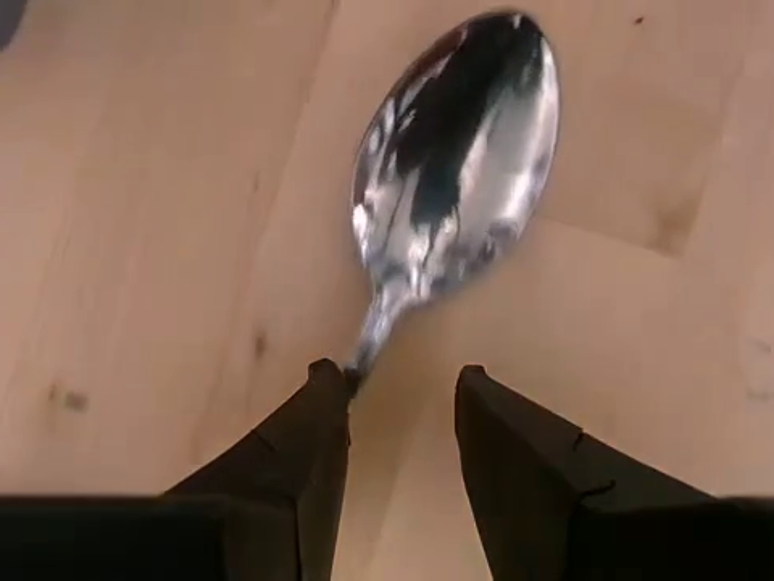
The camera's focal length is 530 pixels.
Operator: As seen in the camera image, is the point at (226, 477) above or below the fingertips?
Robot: below
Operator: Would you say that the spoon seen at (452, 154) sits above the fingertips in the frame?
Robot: yes
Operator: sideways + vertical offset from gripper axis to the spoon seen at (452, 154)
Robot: right by 0.8 cm, up by 4.6 cm
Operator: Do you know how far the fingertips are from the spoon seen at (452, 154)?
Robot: 4.8 cm
